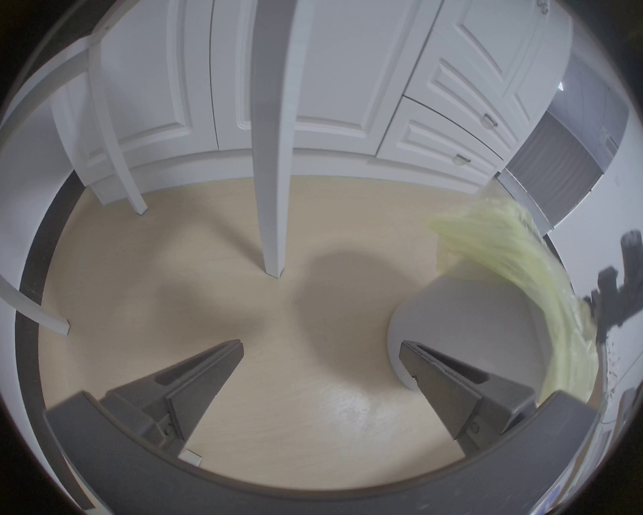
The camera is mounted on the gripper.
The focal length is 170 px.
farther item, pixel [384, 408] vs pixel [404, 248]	pixel [404, 248]
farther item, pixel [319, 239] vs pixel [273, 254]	pixel [319, 239]
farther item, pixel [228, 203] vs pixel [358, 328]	pixel [228, 203]
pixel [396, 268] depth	35.9 cm
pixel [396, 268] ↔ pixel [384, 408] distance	26.7 cm
